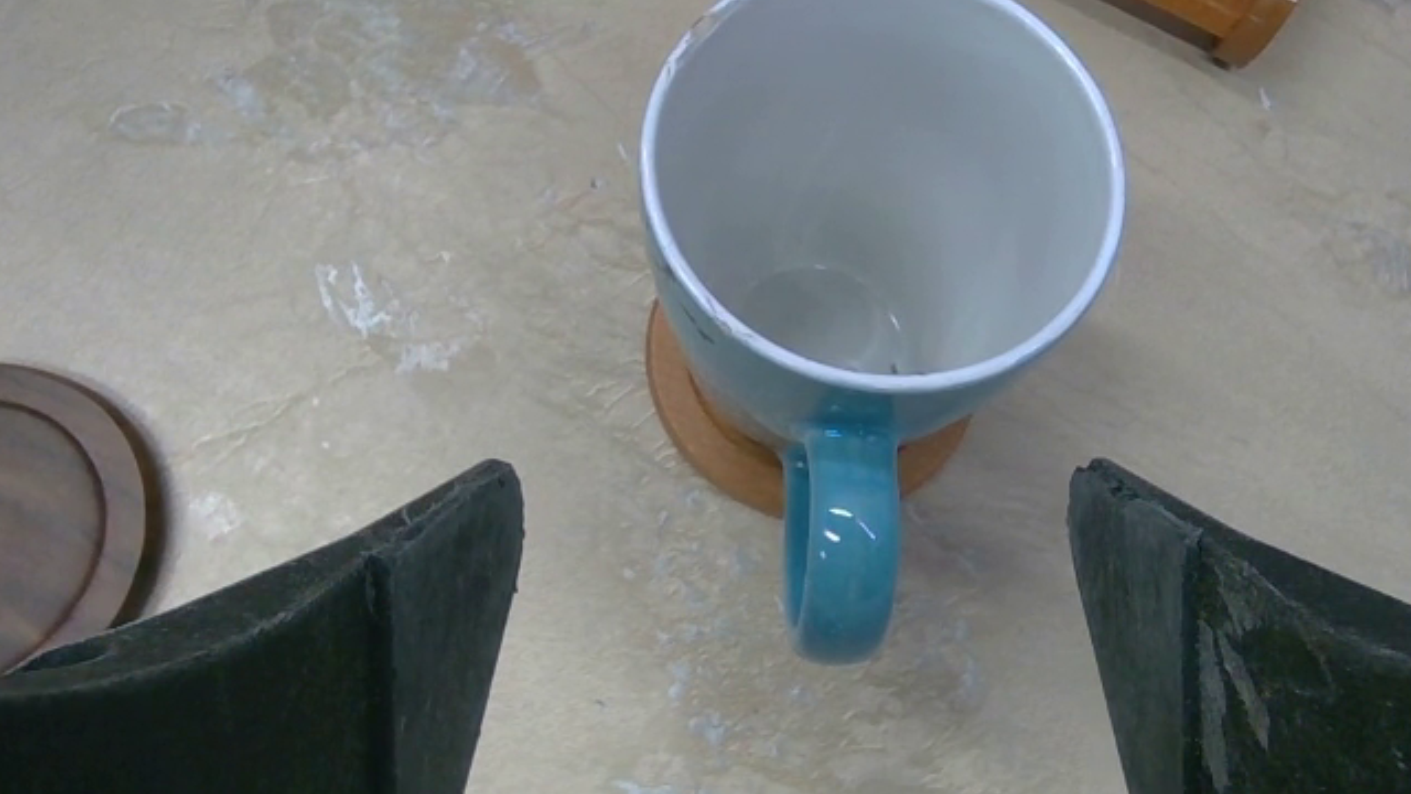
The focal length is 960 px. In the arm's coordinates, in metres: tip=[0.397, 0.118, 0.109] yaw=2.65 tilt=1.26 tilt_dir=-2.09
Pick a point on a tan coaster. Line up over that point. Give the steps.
Tan coaster: at (730, 459)
Going straight down, the gripper lands at: (780, 521)
Gap right in the picture ≈ -0.009 m
Gap up in the picture ≈ 0.029 m
Picture right, in the arm's axes = (cos(yaw), sin(yaw)) = (cos(2.65), sin(2.65)) = (-0.882, 0.472)
Picture up, in the arm's axes = (-sin(yaw), cos(yaw)) = (-0.472, -0.882)
Move = gap right × picture right + gap up × picture up = -0.009 × (-0.882, 0.472) + 0.029 × (-0.472, -0.882) = (-0.006, -0.030) m
Goal = tip + move = (0.397, 0.118) + (-0.006, -0.030) = (0.391, 0.088) m
Length of the move = √((-0.006)² + (-0.030)²) = 0.031 m
Already lined up (within 0.02 m)? 0.031 ≥ 0.02, so no
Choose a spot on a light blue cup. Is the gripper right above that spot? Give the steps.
Light blue cup: at (880, 157)
Going straight down, the gripper lands at: (780, 521)
Gap right in the picture ≈ 0.021 m
Gap up in the picture ≈ 0.083 m
Picture right, in the arm's axes = (cos(yaw), sin(yaw)) = (cos(2.65), sin(2.65)) = (-0.882, 0.472)
Picture up, in the arm's axes = (-sin(yaw), cos(yaw)) = (-0.472, -0.882)
Move = gap right × picture right + gap up × picture up = 0.021 × (-0.882, 0.472) + 0.083 × (-0.472, -0.882) = (-0.058, -0.063) m
Goal = tip + move = (0.397, 0.118) + (-0.058, -0.063) = (0.339, 0.055) m
Length of the move = √((-0.058)² + (-0.063)²) = 0.086 m
Lined up (within 0.02 m)? 0.086 ≥ 0.02, so no
